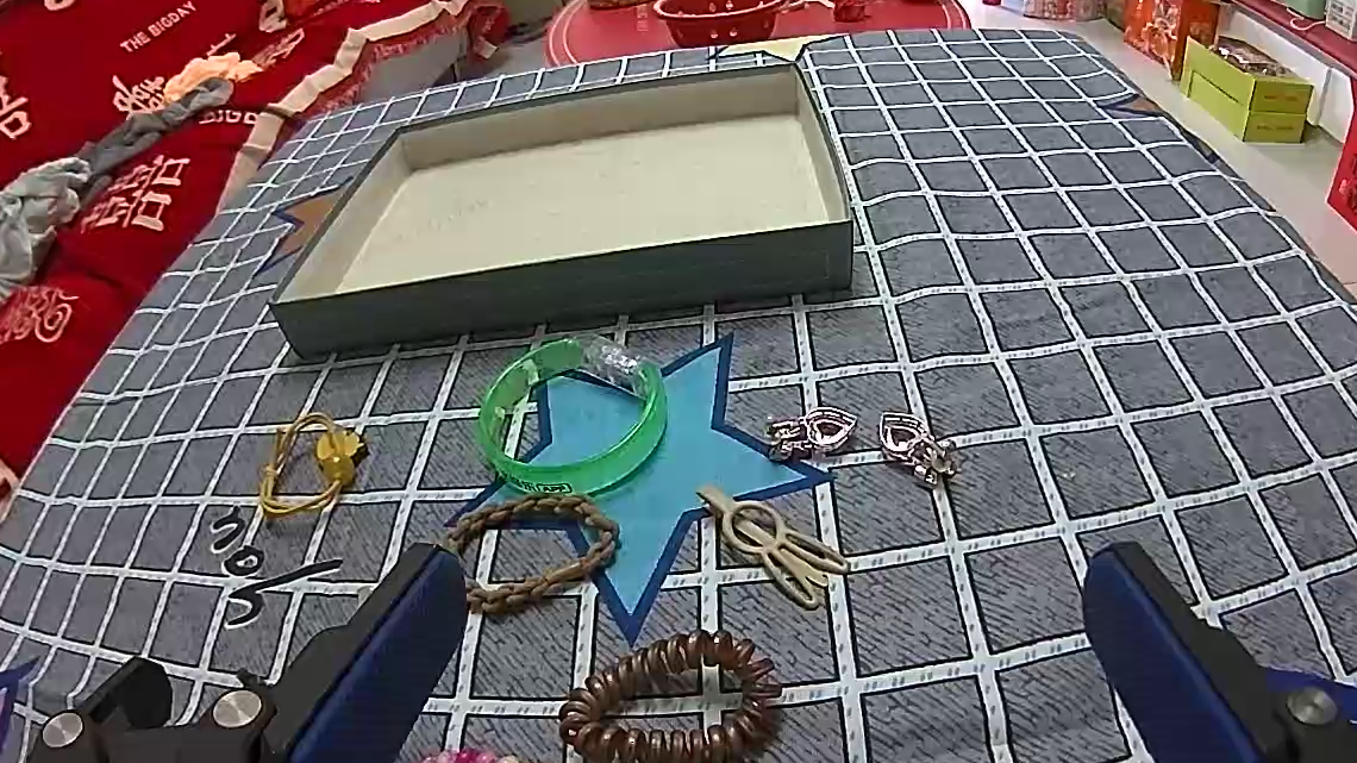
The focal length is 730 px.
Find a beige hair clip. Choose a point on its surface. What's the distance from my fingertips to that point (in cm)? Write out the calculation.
Where the fingertips would meet: pixel (776, 545), depth ≈ 12.9 cm
Beige hair clip: pixel (780, 543), depth ≈ 22.8 cm
Forward = object depth - fingertip depth = 22.8 - 12.9 = 9.9 cm
Right of the fingertips ≈ 0.2 cm
Down from the fingertips ≈ 2.7 cm
Straight-line distance = √(forward² + right² + down²) = √(9.9² + 0.2² + 2.7²) = 10.3 cm
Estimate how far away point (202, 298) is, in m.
0.392
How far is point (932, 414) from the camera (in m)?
0.268
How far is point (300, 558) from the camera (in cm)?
23.4
